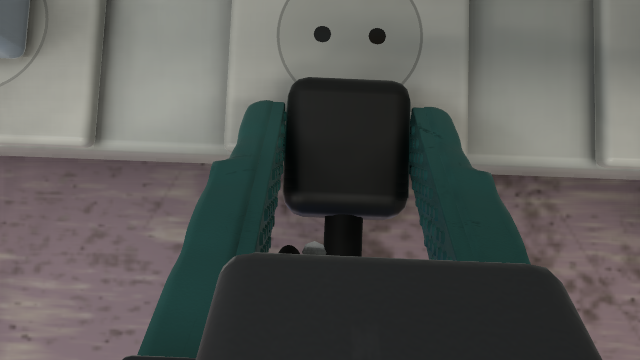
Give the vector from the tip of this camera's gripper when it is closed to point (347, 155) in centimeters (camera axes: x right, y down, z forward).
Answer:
(-0.1, 0.8, -1.4)

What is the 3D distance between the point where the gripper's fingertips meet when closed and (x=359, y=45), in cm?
4.0

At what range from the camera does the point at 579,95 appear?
20.0cm

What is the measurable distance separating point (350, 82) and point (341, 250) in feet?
0.16

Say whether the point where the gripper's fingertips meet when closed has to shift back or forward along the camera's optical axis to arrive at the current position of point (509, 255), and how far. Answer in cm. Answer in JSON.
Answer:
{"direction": "back", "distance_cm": 6.4}

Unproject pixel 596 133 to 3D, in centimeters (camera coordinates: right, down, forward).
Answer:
(9.7, -1.6, 19.5)

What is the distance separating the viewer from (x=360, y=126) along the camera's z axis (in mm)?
155

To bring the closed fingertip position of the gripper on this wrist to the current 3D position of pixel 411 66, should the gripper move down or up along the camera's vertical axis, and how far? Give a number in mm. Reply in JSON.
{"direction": "up", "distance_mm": 24}

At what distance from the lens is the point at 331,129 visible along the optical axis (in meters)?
0.15

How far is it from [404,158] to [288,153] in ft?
0.11

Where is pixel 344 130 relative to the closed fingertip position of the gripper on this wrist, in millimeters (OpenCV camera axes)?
(-1, 1, -13)

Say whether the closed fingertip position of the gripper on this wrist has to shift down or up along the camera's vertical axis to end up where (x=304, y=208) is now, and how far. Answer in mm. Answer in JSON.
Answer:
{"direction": "down", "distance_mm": 23}

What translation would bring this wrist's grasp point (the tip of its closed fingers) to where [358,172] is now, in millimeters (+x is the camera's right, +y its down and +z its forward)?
(2, 13, -15)

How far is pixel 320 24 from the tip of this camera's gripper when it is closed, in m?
0.05

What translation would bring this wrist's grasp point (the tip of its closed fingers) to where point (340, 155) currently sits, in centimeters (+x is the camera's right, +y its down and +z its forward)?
(-0.2, 0.8, -1.4)

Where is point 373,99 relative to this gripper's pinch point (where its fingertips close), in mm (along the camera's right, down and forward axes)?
(7, -7, -12)

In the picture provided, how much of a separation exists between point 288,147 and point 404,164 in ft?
0.11

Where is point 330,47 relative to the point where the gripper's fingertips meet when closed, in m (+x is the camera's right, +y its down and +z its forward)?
(-0.004, -0.031, 0.024)

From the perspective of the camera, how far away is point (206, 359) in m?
0.04

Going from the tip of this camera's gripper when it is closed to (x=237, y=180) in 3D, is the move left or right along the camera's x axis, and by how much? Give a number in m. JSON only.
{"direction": "left", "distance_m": 0.026}
